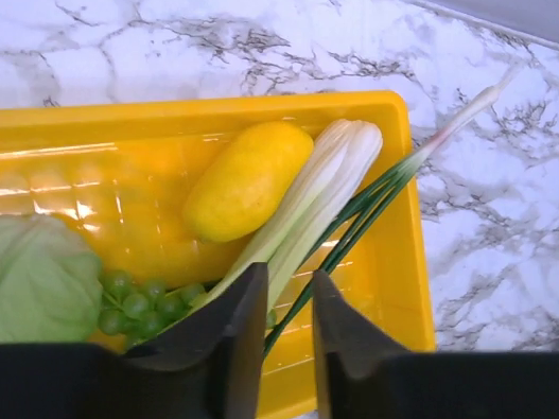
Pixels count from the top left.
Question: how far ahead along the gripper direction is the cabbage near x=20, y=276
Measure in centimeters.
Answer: 4.3 centimeters

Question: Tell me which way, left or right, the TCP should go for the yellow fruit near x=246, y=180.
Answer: left

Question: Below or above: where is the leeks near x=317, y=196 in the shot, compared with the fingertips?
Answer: above

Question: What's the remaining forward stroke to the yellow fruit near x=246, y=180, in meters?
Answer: 0.143 meters

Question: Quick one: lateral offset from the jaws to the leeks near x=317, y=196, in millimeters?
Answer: right 17 millimeters

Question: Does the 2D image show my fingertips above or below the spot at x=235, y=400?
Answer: above

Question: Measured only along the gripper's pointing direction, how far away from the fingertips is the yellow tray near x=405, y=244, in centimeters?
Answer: 14.7 centimeters

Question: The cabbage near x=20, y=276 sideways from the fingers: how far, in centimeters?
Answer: left 14.9 centimeters

